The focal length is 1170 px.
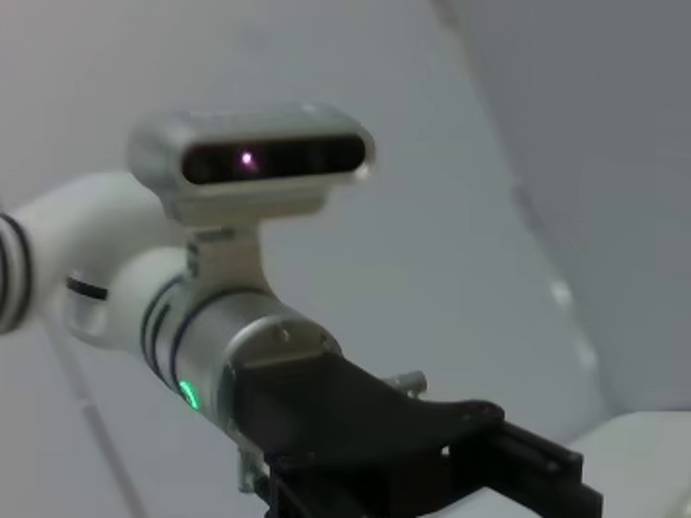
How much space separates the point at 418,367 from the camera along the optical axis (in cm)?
98.1

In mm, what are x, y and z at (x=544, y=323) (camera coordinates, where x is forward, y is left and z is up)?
(1019, -174, -56)

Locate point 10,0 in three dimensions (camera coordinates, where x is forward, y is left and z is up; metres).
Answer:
(0.905, 0.247, 0.191)

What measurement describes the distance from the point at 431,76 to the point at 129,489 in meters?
0.420

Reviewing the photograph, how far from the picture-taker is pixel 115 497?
899 mm

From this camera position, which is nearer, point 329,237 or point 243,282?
point 243,282

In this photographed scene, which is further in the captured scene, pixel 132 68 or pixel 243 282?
pixel 132 68

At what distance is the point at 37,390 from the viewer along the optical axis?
889 mm

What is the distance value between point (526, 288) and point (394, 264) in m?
0.123

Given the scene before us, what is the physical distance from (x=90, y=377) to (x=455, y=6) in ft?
1.410

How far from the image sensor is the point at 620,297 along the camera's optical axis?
950mm

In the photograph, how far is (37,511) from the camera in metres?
0.882

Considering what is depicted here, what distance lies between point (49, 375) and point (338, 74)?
1.092 ft

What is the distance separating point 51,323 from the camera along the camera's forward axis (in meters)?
0.893

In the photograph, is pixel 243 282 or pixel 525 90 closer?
pixel 243 282

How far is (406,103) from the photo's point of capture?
0.995 m

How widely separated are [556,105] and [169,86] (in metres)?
0.304

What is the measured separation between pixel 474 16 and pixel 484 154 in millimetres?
116

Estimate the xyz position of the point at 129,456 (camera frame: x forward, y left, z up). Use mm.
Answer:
(905, 164, -151)

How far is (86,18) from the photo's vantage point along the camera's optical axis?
0.920 m

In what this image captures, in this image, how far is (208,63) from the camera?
0.946 metres
